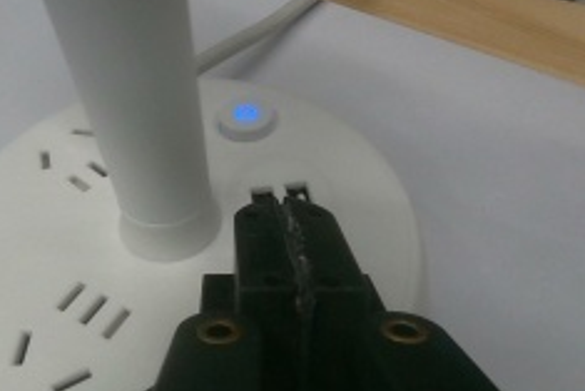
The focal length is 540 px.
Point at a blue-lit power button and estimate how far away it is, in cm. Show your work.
Pixel: (247, 120)
Endpoints: (217, 120), (275, 120)
Size in pixels = 275 - 217 = 58 px
Real size: about 1.6 cm
Distance from the camera = focal length * real size / size in pixels = 540 * 1.6 / 58 = 14.9 cm
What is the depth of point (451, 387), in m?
0.061
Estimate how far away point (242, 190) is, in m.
0.134
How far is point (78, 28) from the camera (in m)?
0.081
